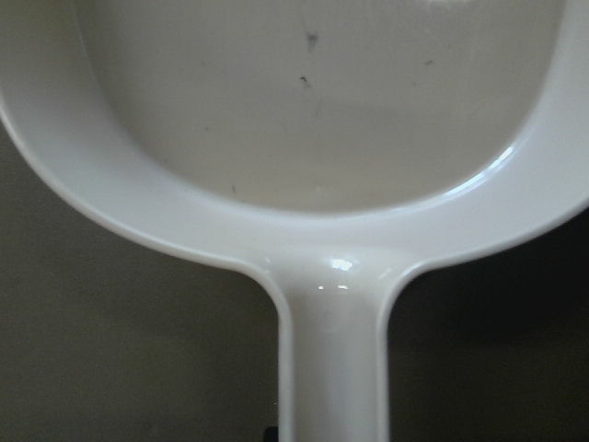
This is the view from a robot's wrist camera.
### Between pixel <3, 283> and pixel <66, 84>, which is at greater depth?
pixel <3, 283>

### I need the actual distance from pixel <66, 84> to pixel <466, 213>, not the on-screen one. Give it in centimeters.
16 centimeters

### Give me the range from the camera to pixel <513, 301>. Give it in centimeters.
20 centimeters

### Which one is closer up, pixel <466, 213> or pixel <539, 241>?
pixel <466, 213>

